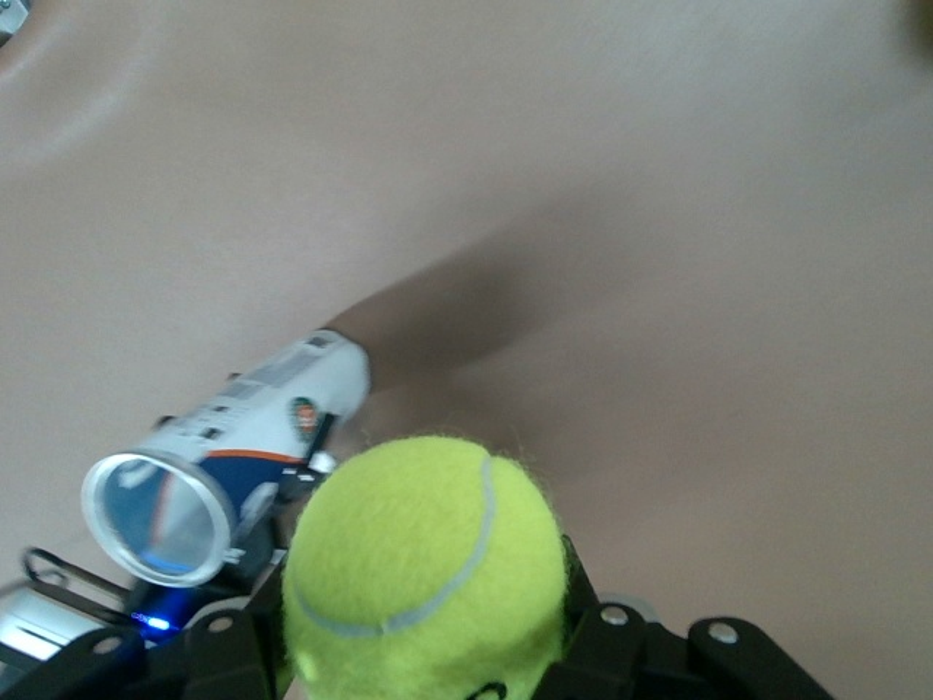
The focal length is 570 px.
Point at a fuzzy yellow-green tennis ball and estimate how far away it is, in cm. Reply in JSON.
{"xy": [426, 576], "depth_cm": 11.1}
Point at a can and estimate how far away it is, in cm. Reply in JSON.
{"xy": [169, 503], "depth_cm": 31.0}
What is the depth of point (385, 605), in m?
0.109
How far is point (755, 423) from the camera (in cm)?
42.4
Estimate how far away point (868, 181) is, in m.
0.349
